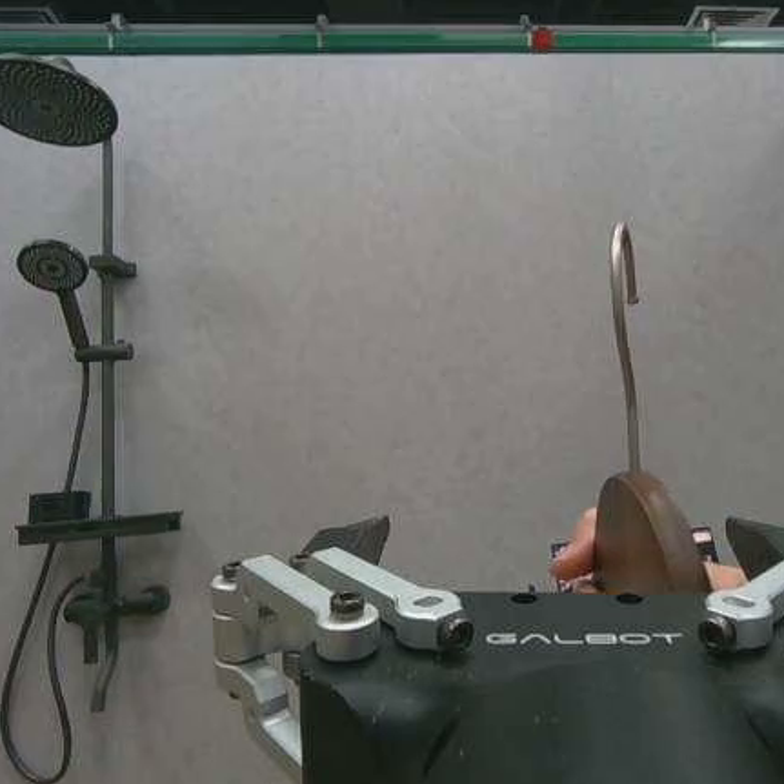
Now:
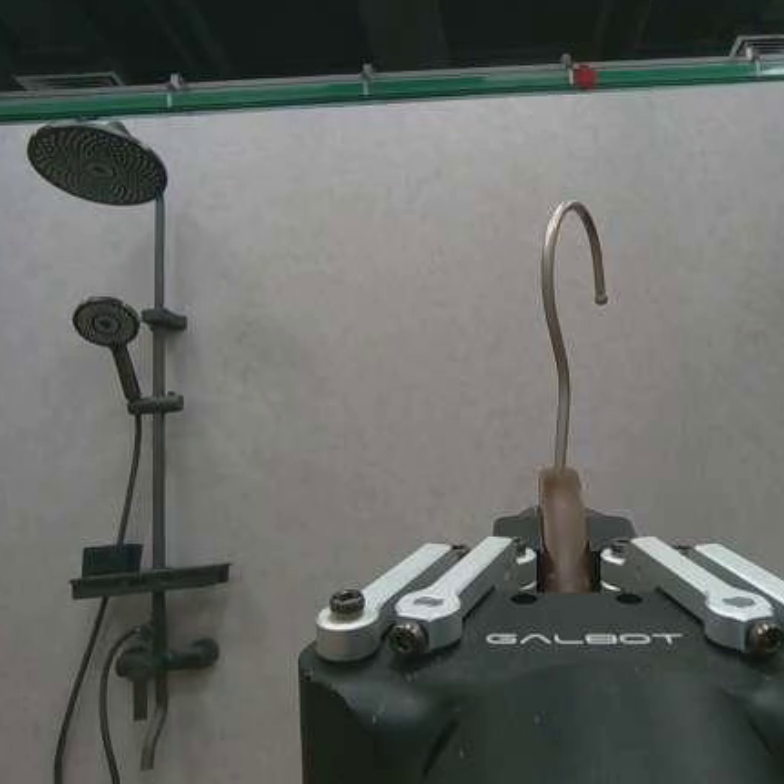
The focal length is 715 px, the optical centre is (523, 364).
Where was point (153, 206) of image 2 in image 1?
[101, 149]
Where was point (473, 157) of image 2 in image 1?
[432, 113]
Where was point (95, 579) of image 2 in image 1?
[42, 525]
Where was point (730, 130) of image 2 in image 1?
[685, 98]
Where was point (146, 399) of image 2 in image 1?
[95, 346]
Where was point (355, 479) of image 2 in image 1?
[309, 430]
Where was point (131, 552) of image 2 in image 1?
[80, 499]
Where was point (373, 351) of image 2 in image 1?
[328, 305]
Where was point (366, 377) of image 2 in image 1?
[321, 330]
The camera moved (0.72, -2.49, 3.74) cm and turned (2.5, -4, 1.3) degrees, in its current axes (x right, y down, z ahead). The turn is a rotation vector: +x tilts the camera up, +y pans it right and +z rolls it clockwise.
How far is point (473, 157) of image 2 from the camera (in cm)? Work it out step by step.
In image 1: (432, 113)
Lens distortion: small
Without the rotation = (432, 113) rotated by (-2.5, 4, -1.3) degrees = (478, 151)
Disparity in y = 151 − 157 = -6 px, too small to triangulate
Depth by eye ≈ 173.9 cm
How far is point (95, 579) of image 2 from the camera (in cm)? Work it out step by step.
In image 1: (42, 525)
Lens distortion: small
Without the rotation = (42, 525) rotated by (-2.5, 4, -1.3) degrees = (111, 561)
Disparity in y = 561 − 579 = -18 px
Pixels from centre = 561 − 364 = 197 px
Depth = (focal length × move down − pixels from centre × move ahead) / disparity = (715 × (-2.49) − 197 × 3.74) / (-18) = (-1780.35 − 736.78) / (-18) = -2517.13 / (-18) = 139.8 cm
